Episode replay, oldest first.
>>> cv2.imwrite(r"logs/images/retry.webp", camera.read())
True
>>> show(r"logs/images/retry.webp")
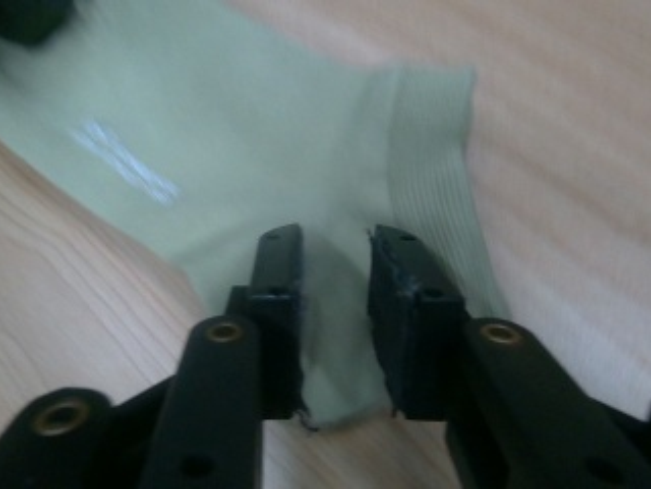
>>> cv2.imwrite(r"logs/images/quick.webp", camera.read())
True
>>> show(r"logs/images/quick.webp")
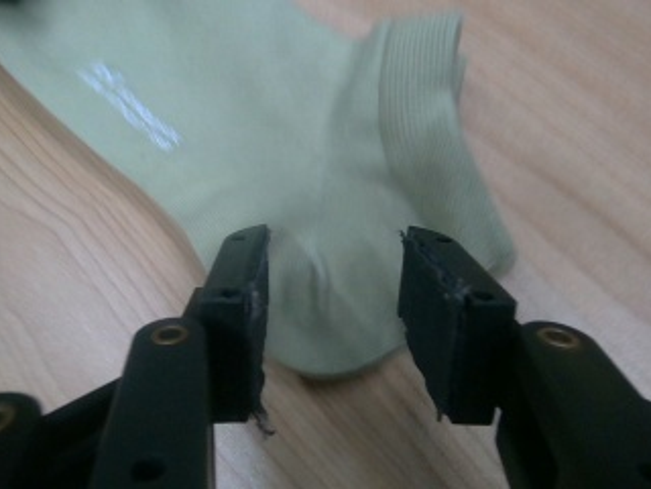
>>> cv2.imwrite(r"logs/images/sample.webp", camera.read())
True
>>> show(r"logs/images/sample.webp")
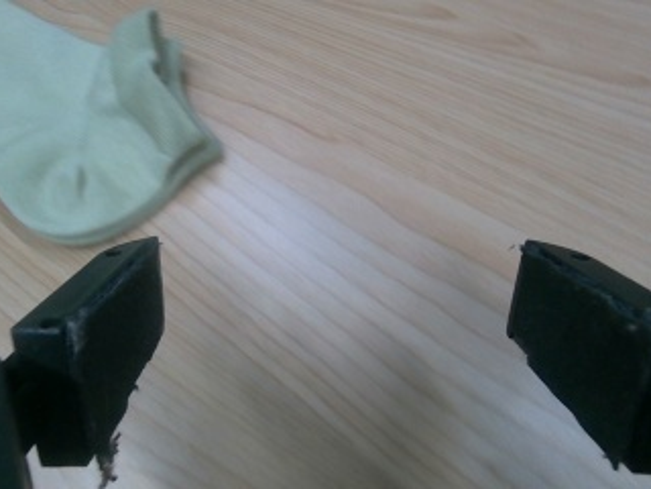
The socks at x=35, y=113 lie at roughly 167 mm from the camera.
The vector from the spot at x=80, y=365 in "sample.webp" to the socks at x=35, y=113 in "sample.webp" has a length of 150 mm.
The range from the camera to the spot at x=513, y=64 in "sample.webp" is 193 mm.
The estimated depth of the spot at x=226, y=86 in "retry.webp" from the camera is 133 mm.
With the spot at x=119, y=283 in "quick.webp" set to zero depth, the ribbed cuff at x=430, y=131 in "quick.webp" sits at -21 mm.
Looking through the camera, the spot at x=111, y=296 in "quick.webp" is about 121 mm away.
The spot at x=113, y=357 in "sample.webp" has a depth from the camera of 70 mm.
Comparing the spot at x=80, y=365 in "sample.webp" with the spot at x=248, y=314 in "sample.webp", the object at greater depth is the spot at x=248, y=314 in "sample.webp".
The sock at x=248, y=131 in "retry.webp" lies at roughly 127 mm from the camera.
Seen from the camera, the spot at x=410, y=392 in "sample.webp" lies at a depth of 125 mm.
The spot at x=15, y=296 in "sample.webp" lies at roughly 139 mm from the camera.
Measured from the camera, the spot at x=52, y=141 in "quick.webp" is 136 mm away.
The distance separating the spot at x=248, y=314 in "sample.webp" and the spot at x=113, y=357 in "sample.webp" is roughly 66 mm.
